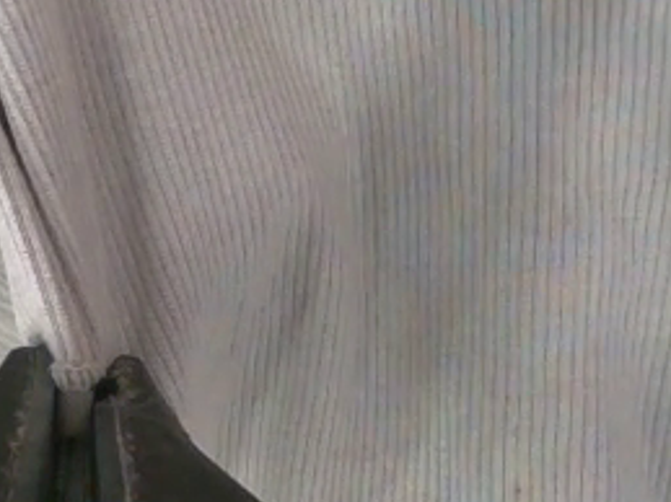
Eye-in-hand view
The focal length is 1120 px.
Point <58, 275> lies at roughly 0.152 m from the camera.
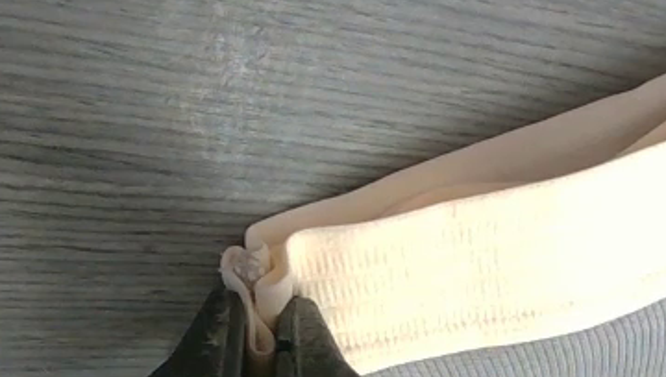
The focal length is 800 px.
Point <426, 69> lies at roughly 0.146 m from the camera.
